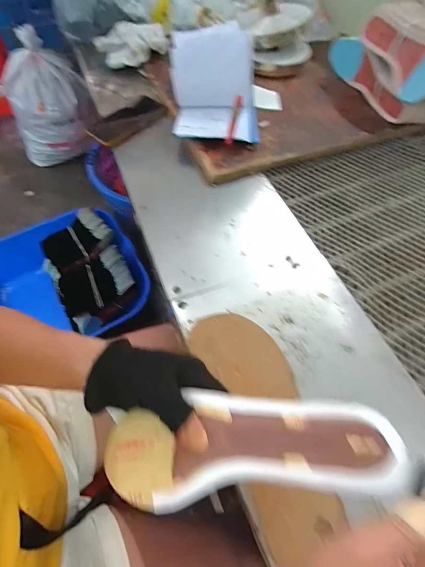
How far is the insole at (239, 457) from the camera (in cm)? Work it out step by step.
Edge pixels: (104, 461), (402, 439)
Physical size ≈ 22.6 cm
Size in pixels = sqrt((402 - 104)^2 + (461 - 439)^2) = 299 px
Focal length ≈ 290 px
Distance = focal length * physical size / size in pixels = 290 * 22.6 / 299 = 21.9 cm
